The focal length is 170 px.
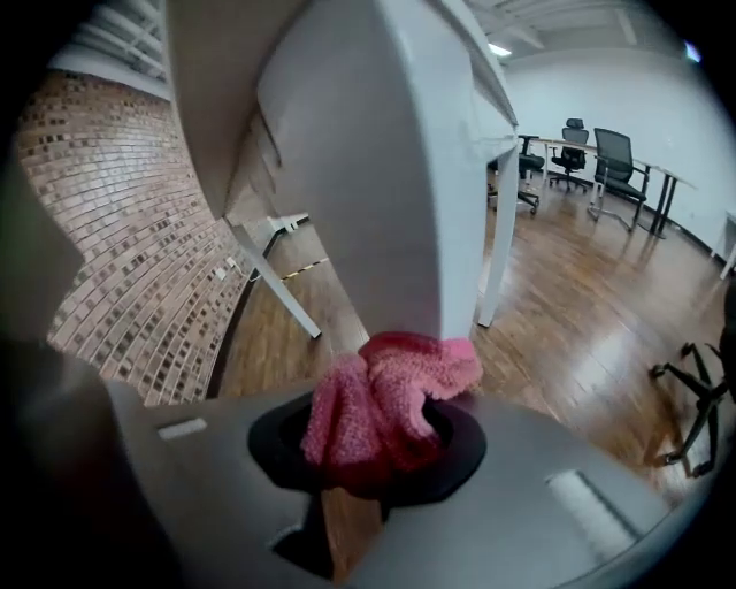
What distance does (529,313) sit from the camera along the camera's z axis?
0.648 metres

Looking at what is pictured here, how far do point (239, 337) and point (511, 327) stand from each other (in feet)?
5.691

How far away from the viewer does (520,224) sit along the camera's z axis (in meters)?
1.133

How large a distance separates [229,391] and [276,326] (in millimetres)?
525

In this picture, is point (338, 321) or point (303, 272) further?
point (303, 272)

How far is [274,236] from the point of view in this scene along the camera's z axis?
302.1 cm

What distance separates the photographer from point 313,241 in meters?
2.248

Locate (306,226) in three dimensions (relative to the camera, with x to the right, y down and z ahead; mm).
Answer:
(-1275, -1237, 3065)

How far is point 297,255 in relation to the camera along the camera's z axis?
2.008 m

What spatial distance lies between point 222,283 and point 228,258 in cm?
35.9

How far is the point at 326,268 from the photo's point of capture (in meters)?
1.533

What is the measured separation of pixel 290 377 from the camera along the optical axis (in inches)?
30.54

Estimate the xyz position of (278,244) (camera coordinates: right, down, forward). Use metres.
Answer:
(-1.636, -0.806, 2.729)

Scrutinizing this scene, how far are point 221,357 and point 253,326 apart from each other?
336 millimetres

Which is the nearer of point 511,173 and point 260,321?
point 511,173

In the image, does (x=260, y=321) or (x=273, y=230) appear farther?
(x=273, y=230)

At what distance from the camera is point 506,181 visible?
1.070ft
